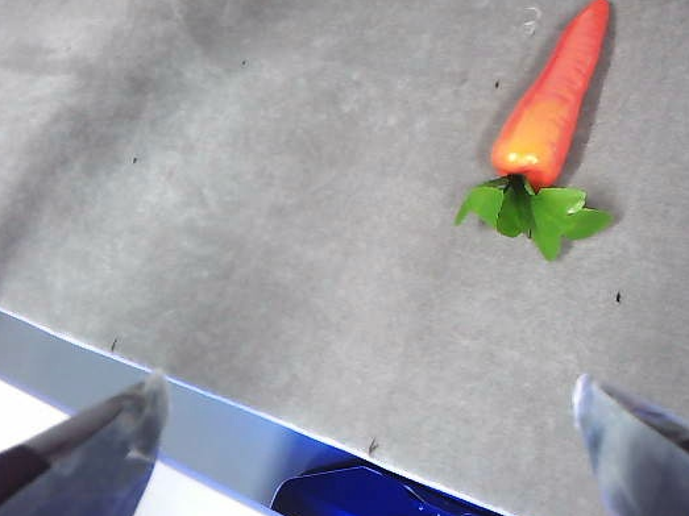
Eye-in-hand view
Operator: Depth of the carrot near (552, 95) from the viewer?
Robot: Looks like 14 inches.
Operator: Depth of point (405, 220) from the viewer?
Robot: Looks like 16 inches.
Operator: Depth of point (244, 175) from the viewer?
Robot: Looks like 18 inches.
